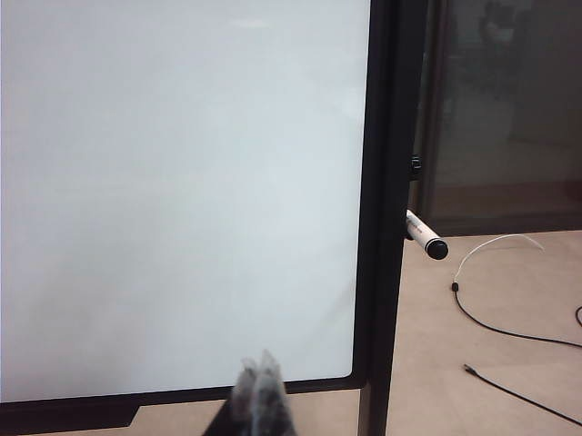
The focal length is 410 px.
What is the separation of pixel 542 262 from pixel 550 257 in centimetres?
7.9

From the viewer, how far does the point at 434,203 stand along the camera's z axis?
205.4 centimetres

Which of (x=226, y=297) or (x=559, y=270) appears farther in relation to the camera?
(x=559, y=270)

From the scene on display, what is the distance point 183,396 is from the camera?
411 mm

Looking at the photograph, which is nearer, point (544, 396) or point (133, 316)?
point (133, 316)

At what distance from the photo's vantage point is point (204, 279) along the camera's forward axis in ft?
1.189

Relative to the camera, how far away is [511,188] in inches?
80.91

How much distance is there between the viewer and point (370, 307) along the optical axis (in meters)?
0.383

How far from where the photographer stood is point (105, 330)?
0.376m

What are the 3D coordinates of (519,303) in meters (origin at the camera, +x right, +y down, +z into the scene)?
(0.866, 0.338, 1.611)

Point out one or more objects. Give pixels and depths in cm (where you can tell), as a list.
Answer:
- thin white cable [485, 243]
- black cable [509, 332]
- pen [425, 235]: 31.4 cm

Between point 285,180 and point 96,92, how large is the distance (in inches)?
5.93

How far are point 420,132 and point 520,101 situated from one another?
461 mm

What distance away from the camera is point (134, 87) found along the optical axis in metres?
0.296

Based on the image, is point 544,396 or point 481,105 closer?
point 544,396

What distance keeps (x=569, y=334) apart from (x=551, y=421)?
1.454ft

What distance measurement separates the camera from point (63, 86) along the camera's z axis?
293mm

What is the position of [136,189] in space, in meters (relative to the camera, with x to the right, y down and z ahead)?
(-0.125, -0.021, 0.326)
